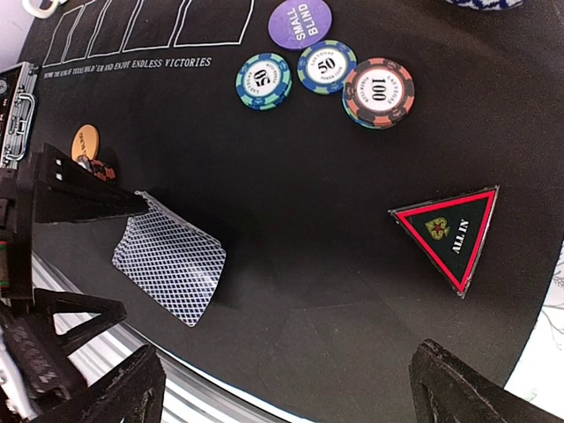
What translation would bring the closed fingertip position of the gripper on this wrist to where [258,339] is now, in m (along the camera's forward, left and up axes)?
(0.104, 0.019, -0.039)

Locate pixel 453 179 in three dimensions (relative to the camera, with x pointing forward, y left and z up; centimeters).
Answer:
(15.5, -9.9, 1.8)

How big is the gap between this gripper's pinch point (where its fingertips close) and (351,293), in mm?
92

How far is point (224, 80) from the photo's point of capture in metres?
0.21

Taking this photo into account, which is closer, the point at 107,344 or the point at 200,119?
the point at 200,119

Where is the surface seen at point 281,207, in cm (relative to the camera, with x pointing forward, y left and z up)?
(19.2, 0.1, 0.1)

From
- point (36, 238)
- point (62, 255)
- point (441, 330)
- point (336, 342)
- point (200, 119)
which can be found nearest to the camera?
point (441, 330)

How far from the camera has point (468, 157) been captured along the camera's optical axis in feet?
0.50

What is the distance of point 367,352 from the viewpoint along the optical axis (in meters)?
0.17

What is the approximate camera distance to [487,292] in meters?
0.15

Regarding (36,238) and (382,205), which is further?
(36,238)

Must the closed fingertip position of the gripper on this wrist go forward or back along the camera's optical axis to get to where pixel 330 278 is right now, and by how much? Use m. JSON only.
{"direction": "forward", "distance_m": 0.087}

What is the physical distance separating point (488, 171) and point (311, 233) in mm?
116

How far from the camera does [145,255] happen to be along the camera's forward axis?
0.668 feet

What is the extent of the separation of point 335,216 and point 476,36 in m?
0.15

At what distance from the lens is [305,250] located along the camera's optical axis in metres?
0.19

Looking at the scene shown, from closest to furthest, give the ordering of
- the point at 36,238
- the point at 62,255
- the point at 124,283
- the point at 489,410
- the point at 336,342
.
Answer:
1. the point at 489,410
2. the point at 336,342
3. the point at 124,283
4. the point at 62,255
5. the point at 36,238

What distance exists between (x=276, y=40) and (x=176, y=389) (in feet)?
0.98

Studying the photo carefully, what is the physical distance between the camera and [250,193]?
0.653ft

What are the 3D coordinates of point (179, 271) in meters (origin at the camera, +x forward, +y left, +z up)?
(0.193, 0.071, -0.042)

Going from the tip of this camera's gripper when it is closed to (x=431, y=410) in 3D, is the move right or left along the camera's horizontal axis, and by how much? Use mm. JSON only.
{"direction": "right", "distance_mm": 48}

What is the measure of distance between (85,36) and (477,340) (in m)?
0.51

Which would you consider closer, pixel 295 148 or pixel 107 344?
pixel 295 148

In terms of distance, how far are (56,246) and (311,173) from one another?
1.036 feet

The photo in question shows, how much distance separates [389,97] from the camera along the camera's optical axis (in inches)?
5.89

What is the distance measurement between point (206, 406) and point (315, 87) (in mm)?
266

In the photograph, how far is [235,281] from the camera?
8.00 inches
